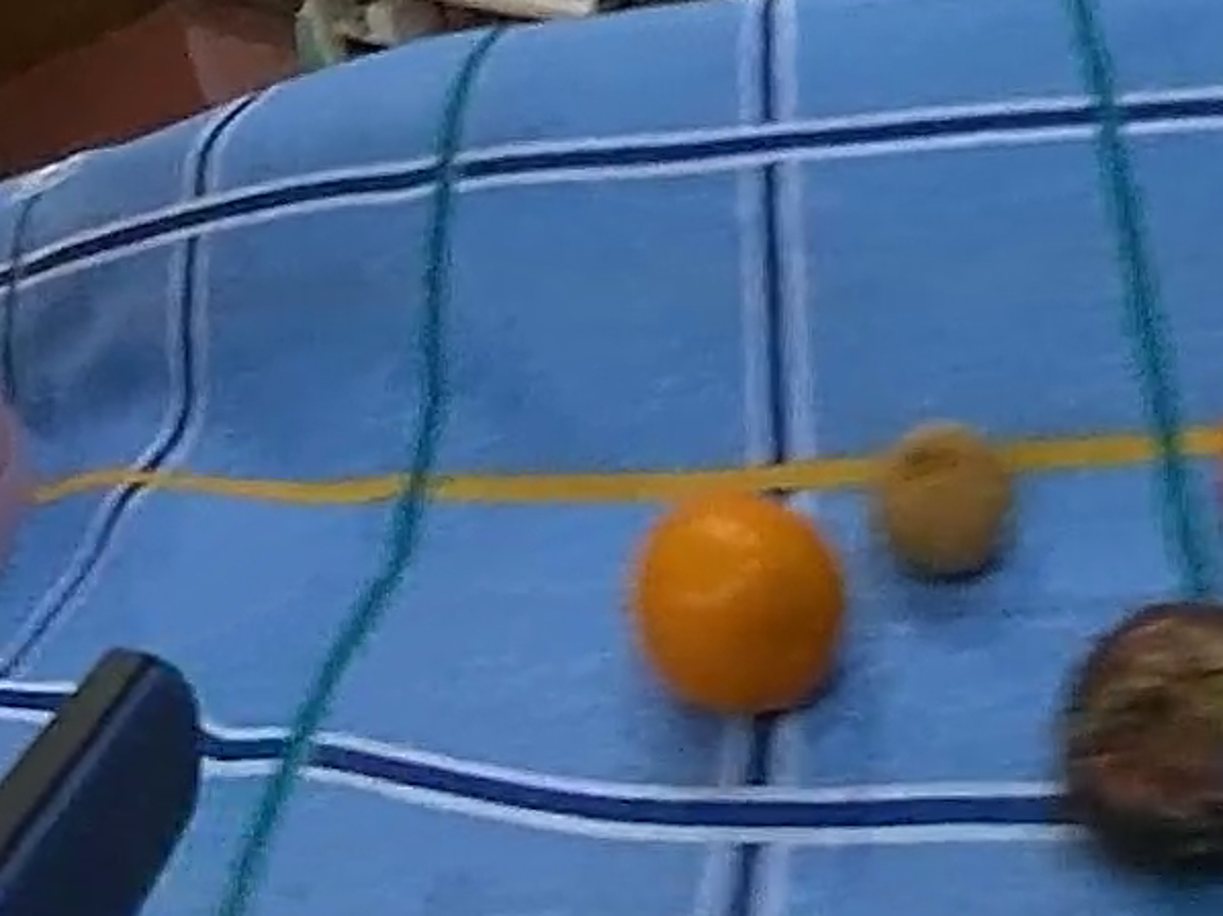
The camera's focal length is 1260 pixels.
1. How wide does the small greenish-brown fruit at column 947, row 481 measure? Reply in plain English.
Measured across, the small greenish-brown fruit at column 947, row 481 comes to 2.4 centimetres.
2. How far back from the lens is the small greenish-brown fruit at column 947, row 481? Reply in plain English.
The estimated depth of the small greenish-brown fruit at column 947, row 481 from the camera is 22.1 centimetres.
3. Wider than 8 centimetres? I mean the smaller orange fruit at column 731, row 573.
no
